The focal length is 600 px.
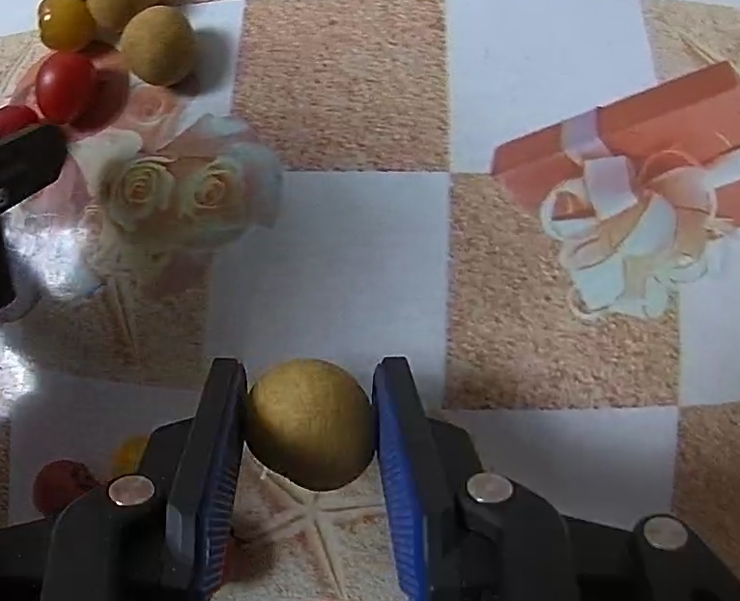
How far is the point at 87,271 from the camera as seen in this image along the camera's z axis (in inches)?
6.69

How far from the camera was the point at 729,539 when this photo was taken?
139 millimetres

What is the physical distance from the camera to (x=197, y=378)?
0.16 meters

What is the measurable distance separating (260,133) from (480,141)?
0.07 m

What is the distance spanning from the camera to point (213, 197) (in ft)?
0.55

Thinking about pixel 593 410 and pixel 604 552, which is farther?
pixel 593 410

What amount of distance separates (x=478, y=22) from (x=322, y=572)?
0.549 ft

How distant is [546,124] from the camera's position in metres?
0.16

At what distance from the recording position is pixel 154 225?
16.9cm

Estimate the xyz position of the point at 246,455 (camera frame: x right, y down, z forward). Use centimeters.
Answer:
(-3.3, 4.3, 15.7)

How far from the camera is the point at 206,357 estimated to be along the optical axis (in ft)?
0.53

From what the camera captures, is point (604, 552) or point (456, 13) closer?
point (604, 552)

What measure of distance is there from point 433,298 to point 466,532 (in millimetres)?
87

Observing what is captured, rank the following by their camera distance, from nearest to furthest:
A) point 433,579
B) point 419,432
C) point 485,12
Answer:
1. point 433,579
2. point 419,432
3. point 485,12

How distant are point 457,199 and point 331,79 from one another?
5.3 centimetres

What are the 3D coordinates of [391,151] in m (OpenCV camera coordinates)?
(0.007, -0.042, 0.165)

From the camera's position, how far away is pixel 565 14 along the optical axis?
0.17 m

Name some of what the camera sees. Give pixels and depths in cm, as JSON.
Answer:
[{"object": "brown longan", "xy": [310, 423], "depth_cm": 10.6}]
